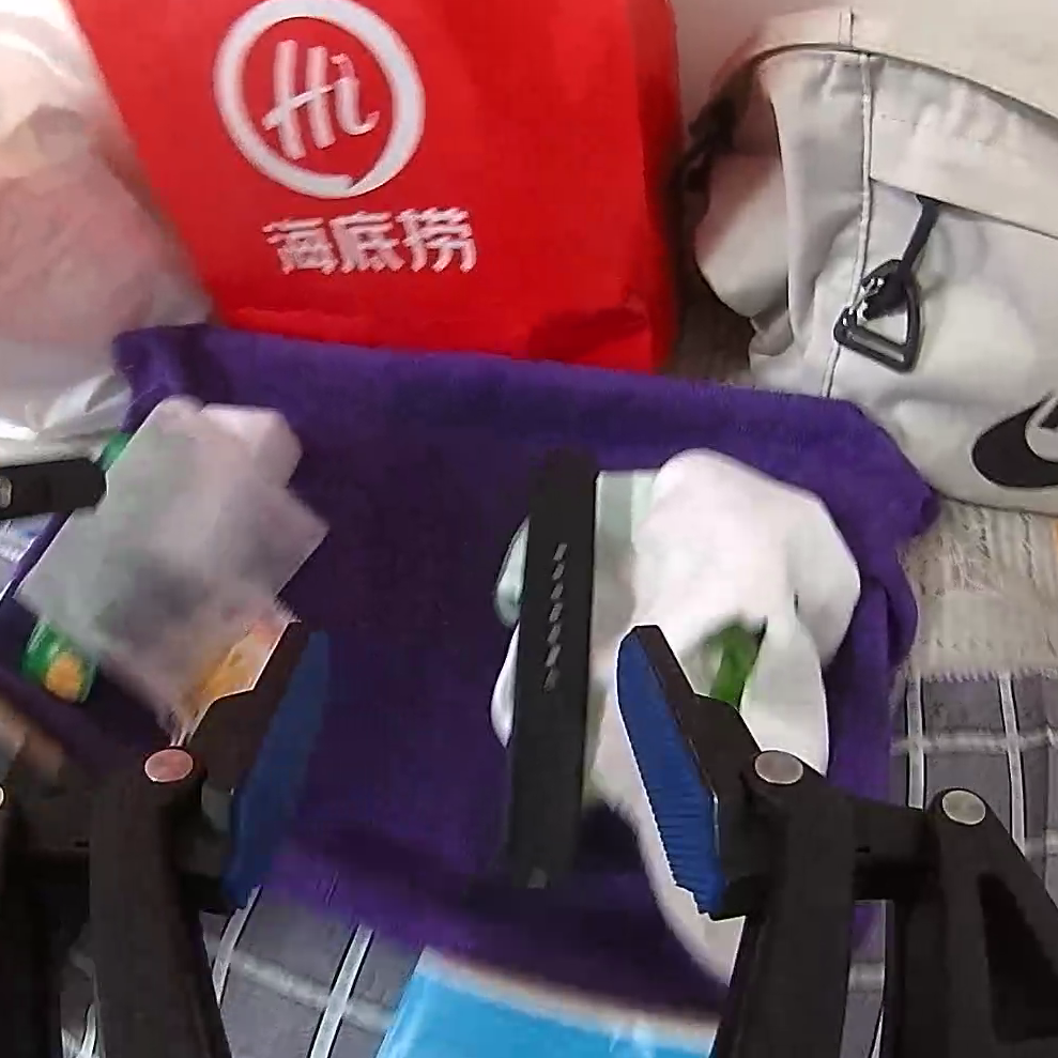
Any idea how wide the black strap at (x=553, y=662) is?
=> Approx. 2.1 centimeters.
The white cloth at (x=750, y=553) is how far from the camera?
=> Approx. 15.3 centimeters.
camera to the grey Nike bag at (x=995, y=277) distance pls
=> Approx. 16.2 centimeters.
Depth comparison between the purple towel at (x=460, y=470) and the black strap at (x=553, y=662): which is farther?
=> The purple towel.
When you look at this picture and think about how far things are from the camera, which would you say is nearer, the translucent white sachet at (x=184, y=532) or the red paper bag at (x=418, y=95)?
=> The red paper bag.
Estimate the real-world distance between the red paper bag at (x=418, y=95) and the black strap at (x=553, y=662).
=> Approx. 18.3 centimeters.
